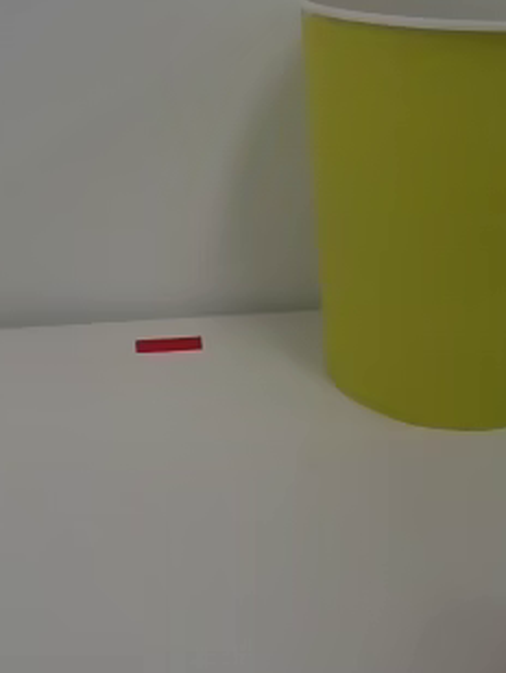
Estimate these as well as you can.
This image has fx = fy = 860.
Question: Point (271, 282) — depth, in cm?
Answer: 63

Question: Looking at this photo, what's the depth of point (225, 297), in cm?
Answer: 64

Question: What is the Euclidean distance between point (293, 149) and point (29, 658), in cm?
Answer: 37

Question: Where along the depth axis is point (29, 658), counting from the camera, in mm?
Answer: 356

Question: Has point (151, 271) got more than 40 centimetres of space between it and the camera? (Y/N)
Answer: Y

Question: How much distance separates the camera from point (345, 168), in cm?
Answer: 45

